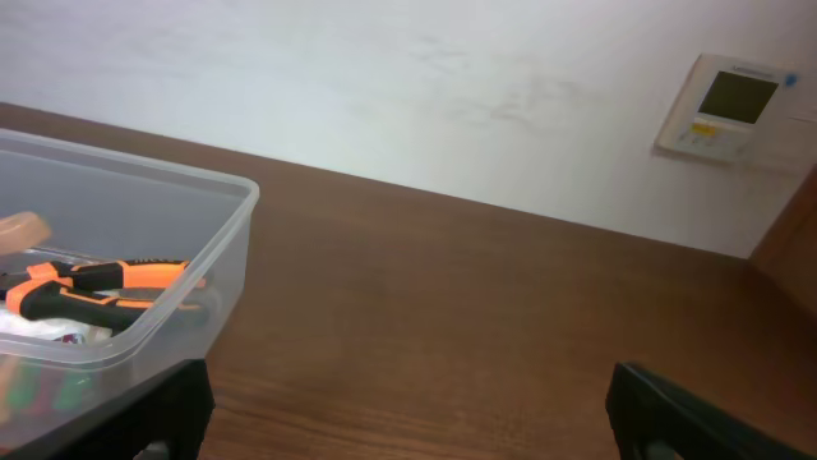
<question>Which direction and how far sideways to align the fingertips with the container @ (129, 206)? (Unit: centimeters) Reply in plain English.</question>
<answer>I'd say 22.3 cm to the left.</answer>
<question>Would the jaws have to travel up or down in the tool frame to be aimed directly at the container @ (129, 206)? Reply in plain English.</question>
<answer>Go down.</answer>
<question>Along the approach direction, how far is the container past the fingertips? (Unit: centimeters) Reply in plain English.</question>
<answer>I'd say 23.4 cm.</answer>
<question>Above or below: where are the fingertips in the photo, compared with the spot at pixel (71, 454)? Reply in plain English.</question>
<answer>In the photo, the fingertips are above the spot at pixel (71, 454).</answer>
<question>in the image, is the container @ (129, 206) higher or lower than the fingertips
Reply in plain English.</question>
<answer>The container @ (129, 206) is higher in the image.</answer>
